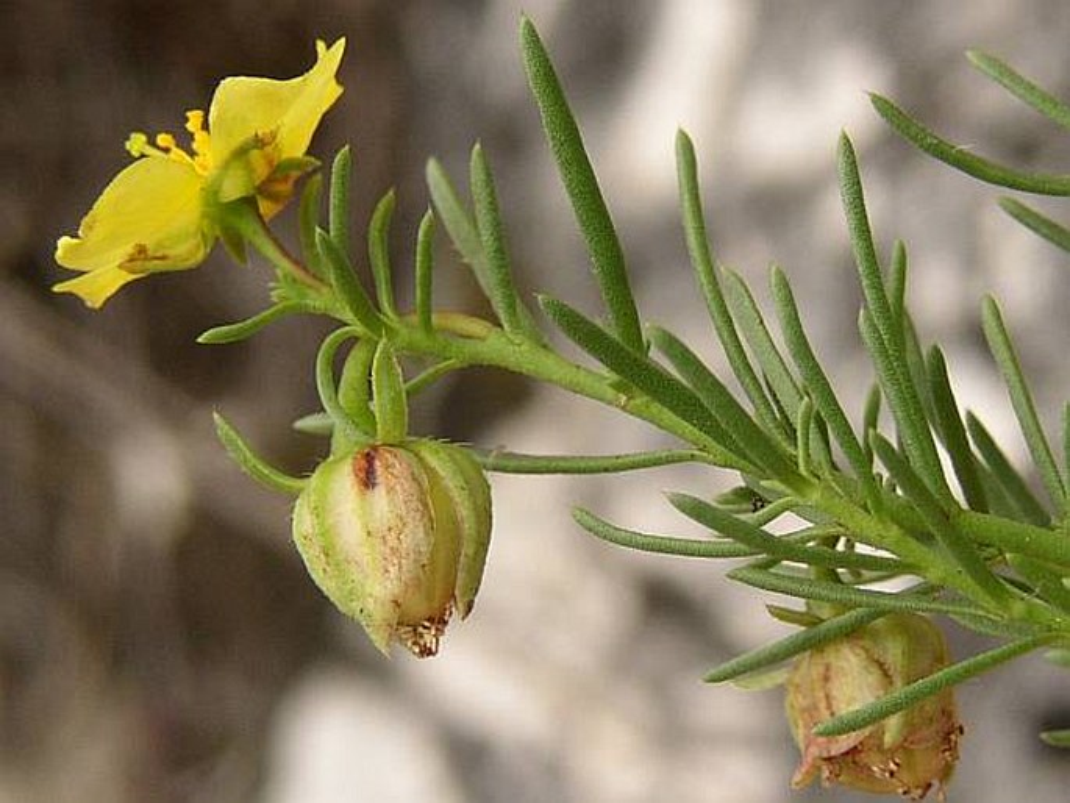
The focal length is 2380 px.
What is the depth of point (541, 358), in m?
0.078
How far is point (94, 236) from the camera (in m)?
0.077
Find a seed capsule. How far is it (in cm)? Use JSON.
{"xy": [397, 538], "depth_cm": 7.7}
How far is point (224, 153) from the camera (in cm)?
7.9
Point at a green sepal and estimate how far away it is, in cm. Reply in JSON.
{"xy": [464, 511], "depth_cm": 7.8}
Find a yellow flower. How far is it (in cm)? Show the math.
Position in the image: (200, 180)
Edge pixels: (53, 289), (344, 49)
Size in pixels = sqrt((344 - 53)^2 + (289 - 49)^2) = 377 px
Real size ≈ 1.3 cm
Distance = focal length * real size / size in pixels = 2380 * 1.3 / 377 = 8.2 cm
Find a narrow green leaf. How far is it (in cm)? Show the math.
Position in the image: (583, 189)
Edge pixels: (524, 17), (639, 352)
Size in pixels = sqrt((639 - 524)^2 + (352 - 17)^2) = 354 px
Real size ≈ 1.1 cm
Distance = focal length * real size / size in pixels = 2380 * 1.1 / 354 = 7.4 cm
